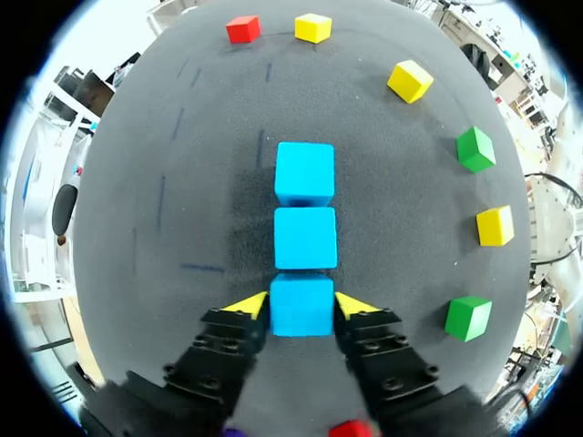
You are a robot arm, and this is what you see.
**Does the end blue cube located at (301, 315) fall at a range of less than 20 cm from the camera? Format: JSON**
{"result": true}

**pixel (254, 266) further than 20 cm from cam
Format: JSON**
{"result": false}

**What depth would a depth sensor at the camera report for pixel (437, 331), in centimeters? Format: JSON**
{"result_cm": 11.1}

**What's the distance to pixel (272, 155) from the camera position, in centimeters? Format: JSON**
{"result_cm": 12.7}

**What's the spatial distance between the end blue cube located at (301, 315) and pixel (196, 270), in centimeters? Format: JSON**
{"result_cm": 8.1}

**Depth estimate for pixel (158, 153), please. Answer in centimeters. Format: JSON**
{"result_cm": 12.9}

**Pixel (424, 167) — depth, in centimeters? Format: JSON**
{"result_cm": 12.7}

